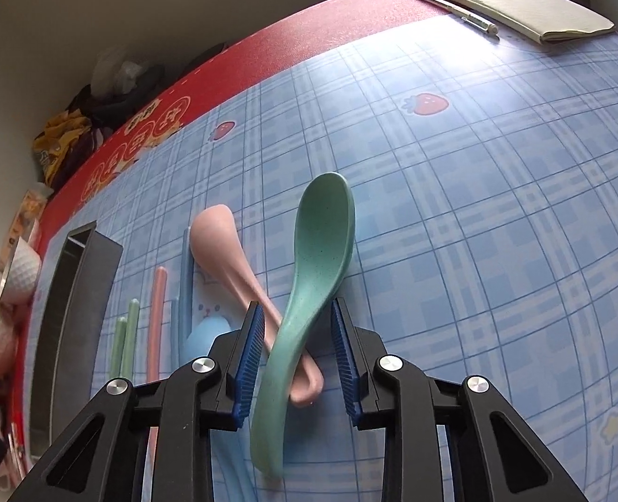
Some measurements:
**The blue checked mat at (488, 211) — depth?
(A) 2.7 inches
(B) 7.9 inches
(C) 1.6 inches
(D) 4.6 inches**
D

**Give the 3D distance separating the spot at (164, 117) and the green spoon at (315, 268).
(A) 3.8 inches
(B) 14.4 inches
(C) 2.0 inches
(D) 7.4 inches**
B

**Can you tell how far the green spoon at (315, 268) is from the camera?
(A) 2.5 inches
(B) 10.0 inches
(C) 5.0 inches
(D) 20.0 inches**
C

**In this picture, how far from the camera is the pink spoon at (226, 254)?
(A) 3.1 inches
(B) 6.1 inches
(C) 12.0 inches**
B

